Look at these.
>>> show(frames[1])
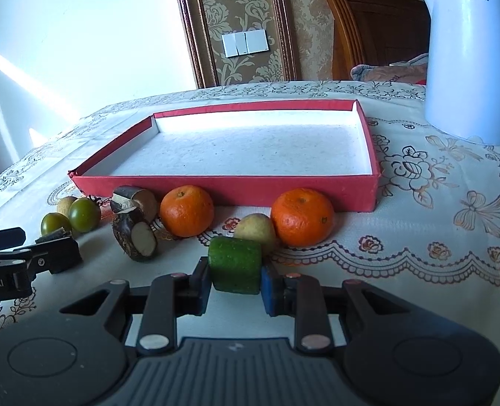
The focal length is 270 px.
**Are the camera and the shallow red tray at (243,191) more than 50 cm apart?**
no

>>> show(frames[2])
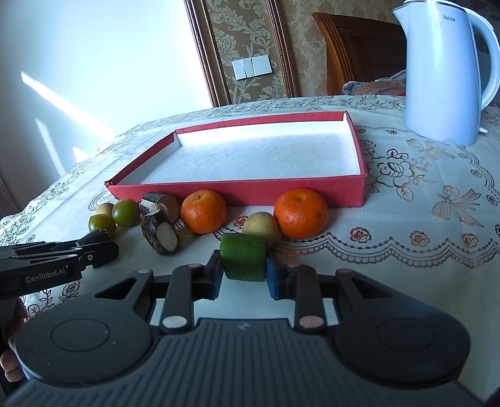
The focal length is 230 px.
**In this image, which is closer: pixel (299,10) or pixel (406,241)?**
pixel (406,241)

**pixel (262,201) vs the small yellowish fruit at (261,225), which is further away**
pixel (262,201)

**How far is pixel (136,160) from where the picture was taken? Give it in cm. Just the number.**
35.0

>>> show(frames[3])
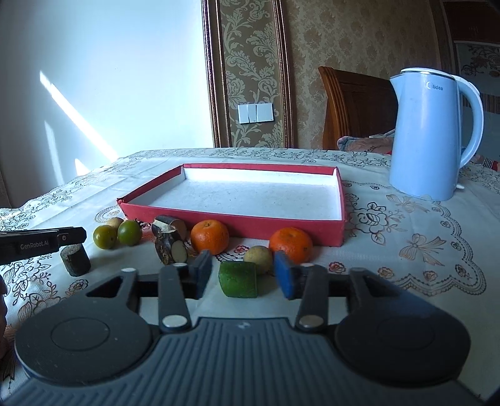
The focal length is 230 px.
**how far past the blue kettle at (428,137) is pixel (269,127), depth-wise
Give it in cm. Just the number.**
81.1

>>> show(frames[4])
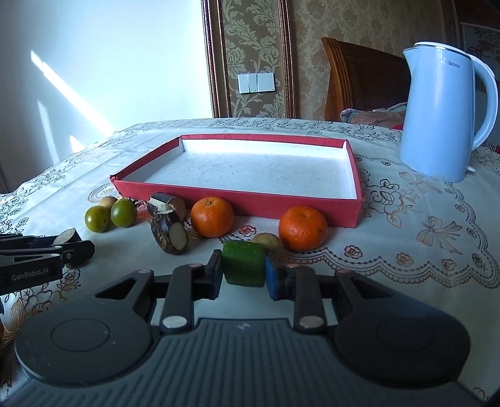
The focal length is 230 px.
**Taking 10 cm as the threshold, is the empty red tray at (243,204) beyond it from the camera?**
yes

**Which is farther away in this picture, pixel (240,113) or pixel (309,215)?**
pixel (240,113)

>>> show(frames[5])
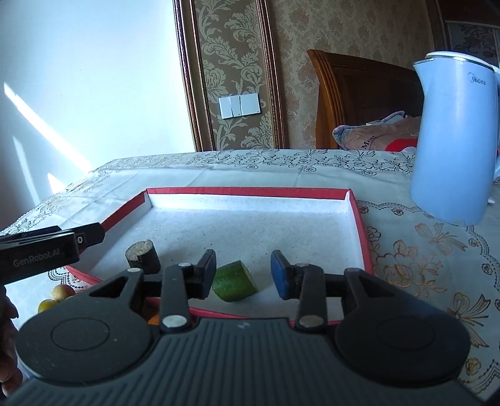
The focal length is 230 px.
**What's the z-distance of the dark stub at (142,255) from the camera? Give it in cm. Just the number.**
21.5

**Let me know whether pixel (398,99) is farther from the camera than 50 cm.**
yes

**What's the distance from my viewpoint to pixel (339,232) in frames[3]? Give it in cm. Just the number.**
23.2

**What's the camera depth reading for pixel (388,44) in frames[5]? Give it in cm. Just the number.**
119.2

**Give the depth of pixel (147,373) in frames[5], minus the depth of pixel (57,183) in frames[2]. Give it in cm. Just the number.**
-50.1

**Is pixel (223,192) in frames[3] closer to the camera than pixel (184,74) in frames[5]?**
yes

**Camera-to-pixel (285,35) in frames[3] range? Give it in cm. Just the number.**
96.4

